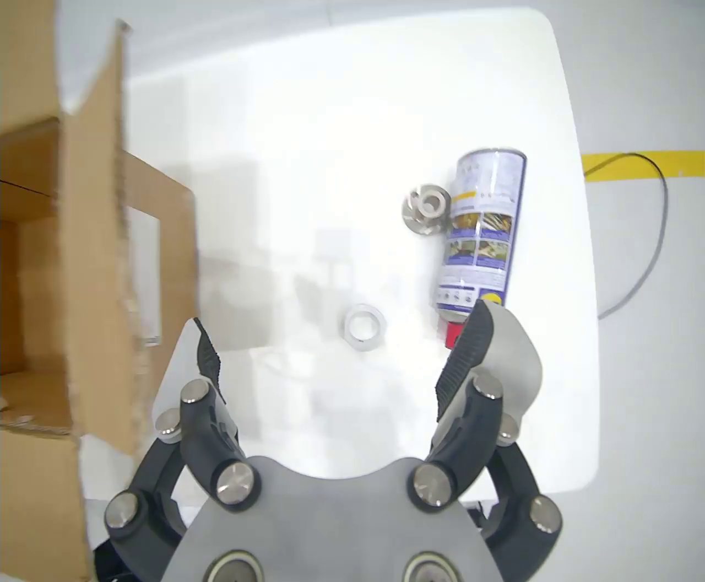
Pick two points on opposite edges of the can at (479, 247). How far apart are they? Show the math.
Physical span ~ 6.1 cm
Endpoints: (445, 243), (512, 252)
Apparent span = sqrt((512 - 445)**2 + (252 - 243)**2) = 68 px
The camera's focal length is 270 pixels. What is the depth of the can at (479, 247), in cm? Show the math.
Depth = focal length * physical span / apparent span = 270 * 6.1 / 68 = 24.2 cm
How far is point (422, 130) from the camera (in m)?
0.299
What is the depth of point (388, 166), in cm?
30.5
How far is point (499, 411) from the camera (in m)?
0.070
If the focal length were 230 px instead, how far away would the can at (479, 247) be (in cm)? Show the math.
Depth = focal length * physical span / apparent span = 230 * 6.1 / 68 = 20.6 cm
